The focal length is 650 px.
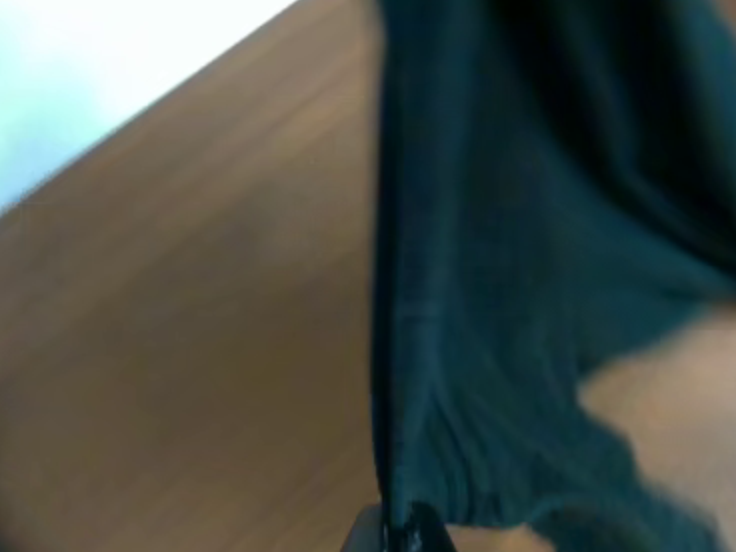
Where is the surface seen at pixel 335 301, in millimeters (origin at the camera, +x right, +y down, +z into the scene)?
(-25, 20, 501)

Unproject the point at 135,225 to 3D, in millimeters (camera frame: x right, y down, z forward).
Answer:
(-200, -43, 574)

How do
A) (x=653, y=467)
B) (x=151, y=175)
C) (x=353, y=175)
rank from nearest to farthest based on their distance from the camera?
1. (x=653, y=467)
2. (x=353, y=175)
3. (x=151, y=175)

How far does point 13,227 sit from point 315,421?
0.346 metres

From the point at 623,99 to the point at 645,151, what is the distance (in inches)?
1.70

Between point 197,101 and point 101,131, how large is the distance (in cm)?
9.2

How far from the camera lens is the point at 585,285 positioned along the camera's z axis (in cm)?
45.6

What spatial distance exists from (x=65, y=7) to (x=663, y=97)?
1.510ft

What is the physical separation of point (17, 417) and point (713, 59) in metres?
0.606

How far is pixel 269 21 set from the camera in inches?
25.04

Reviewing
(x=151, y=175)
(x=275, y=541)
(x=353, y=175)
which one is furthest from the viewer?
(x=151, y=175)

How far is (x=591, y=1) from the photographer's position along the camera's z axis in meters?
0.498

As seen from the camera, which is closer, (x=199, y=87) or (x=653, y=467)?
(x=653, y=467)

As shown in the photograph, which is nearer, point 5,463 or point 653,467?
point 653,467

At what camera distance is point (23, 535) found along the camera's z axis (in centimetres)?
48.2

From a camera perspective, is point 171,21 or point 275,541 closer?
point 275,541

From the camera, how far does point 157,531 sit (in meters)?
0.460

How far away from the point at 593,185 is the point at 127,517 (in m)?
0.417

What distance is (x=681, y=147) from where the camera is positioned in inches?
18.34

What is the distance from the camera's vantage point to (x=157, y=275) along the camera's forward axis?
21.56 inches

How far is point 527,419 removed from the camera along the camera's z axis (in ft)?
1.409

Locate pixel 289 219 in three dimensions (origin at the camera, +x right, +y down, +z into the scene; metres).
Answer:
(-0.064, -0.046, 0.541)

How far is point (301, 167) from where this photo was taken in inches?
22.01
